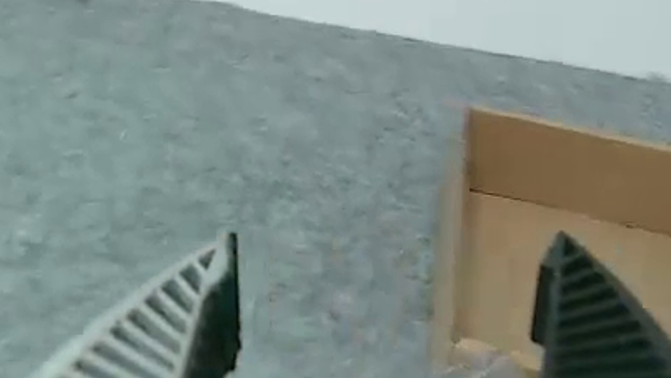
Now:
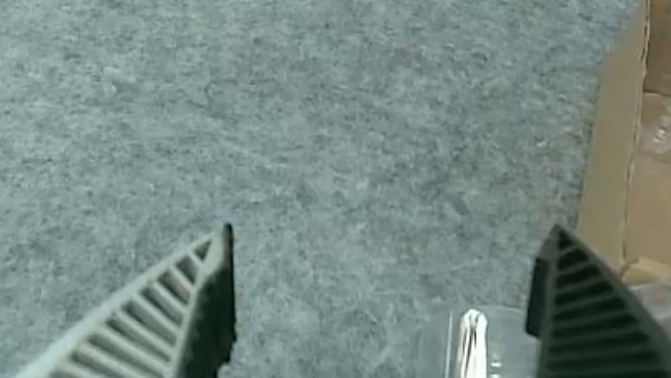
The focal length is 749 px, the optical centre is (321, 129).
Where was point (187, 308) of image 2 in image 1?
on the gripper
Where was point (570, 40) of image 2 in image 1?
[416, 156]
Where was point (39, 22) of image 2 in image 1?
out of view
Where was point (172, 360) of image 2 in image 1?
on the gripper
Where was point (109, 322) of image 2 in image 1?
on the gripper
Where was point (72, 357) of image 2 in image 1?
on the gripper
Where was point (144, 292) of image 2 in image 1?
on the gripper
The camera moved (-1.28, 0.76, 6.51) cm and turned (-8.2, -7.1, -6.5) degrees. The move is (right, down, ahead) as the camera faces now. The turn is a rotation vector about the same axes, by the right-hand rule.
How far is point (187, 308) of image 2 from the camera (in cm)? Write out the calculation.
Same point in image 1: it moves with the camera, so can't triangulate
Depth ≈ 10.5 cm
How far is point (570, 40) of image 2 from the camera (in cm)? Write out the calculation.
Same point in image 1: (416, 156)
Lens distortion: small
Without the rotation = (416, 156) rotated by (8.2, 7.1, 6.5) degrees = (515, 64)
Shift in x = 515 - 570 = -55 px
Pixels from centre = 515 - 321 = 194 px
Depth = (focal length × move right - pixels from centre × move ahead) / shift = (749 × (-1.28) - 194 × 6.51) / (-55) = (-958.72 - 1262.94) / (-55) = -2221.66 / (-55) = 40.4 cm
